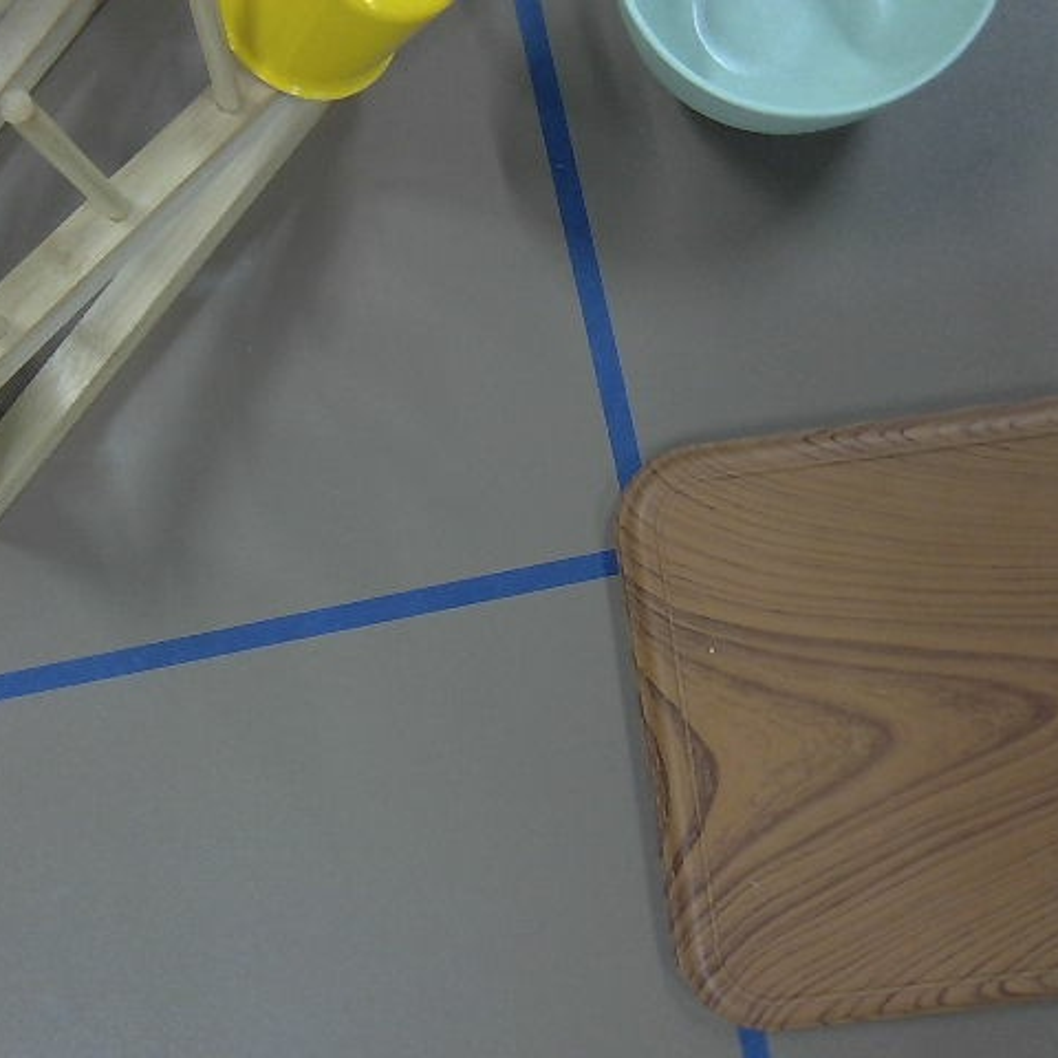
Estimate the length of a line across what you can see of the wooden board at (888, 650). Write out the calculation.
Actual size ~ 21.2 cm
Edge pixels: (862, 429), (931, 1007)
Size in the image = sqrt((931 - 862)**2 + (1007 - 429)**2) = 582 px
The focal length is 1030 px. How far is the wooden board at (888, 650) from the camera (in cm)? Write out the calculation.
Depth = focal length * actual size / size in the image = 1030 * 21.2 / 582 = 37.5 cm
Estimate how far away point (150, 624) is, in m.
0.406
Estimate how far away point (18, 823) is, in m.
0.406
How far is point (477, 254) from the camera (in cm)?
40.4
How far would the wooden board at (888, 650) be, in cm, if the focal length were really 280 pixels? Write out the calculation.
Depth = focal length * actual size / size in the image = 280 * 21.2 / 582 = 10.2 cm
